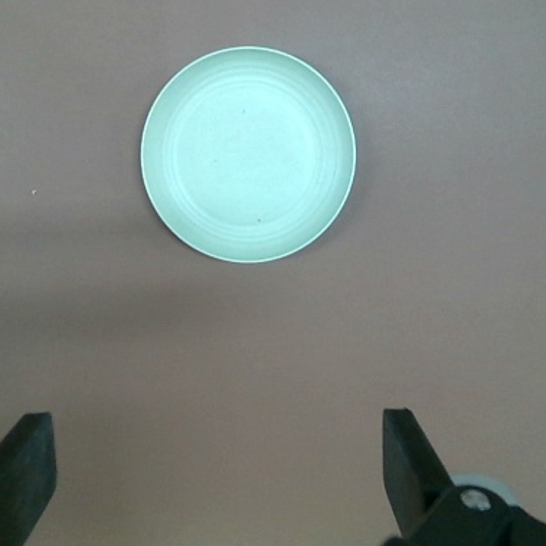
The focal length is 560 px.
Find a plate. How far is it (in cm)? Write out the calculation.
Position in the image: (247, 150)
Opposite edges: (141, 154), (355, 154)
Size in the image = 355 - 141 = 214 px
Physical size ~ 22.5 cm
Depth = focal length * physical size / size in the image = 560 * 22.5 / 214 = 58.9 cm
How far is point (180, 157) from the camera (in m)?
0.60
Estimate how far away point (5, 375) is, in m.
0.64
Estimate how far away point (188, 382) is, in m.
0.64
